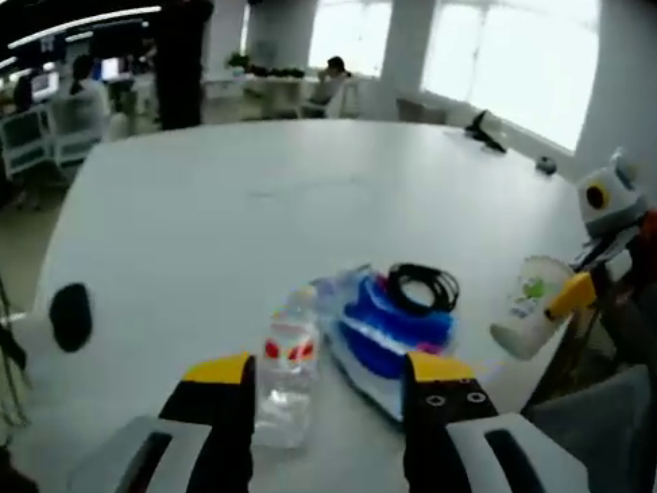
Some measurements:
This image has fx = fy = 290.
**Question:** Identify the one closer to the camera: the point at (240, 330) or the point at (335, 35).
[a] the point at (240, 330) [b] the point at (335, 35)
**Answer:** [a]

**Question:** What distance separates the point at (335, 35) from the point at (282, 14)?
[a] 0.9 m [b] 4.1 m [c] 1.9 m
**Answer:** [c]

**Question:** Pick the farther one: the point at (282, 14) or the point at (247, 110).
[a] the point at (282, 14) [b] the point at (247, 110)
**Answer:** [a]

